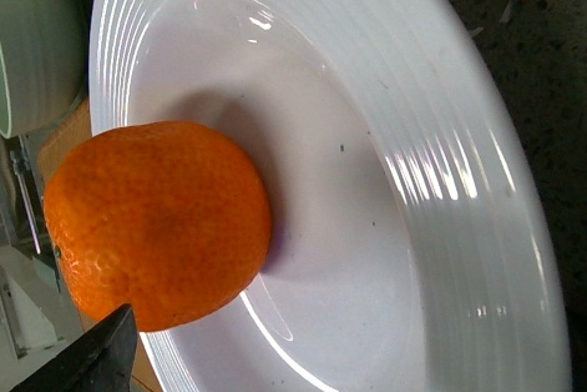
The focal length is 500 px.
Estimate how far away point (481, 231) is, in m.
0.07
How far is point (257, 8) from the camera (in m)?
0.11
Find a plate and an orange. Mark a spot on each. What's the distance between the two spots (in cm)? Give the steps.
Plate: at (390, 361), depth ≈ 13.7 cm
Orange: at (157, 206), depth ≈ 13.8 cm
Gap across the image ≈ 7.7 cm
Depth gap = 13.8 − 13.7 = 0.1 cm
Distance = √(gap across the image² + depth gap²) = √(7.7² + 0.1²) = 7.7 cm
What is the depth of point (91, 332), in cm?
8.9
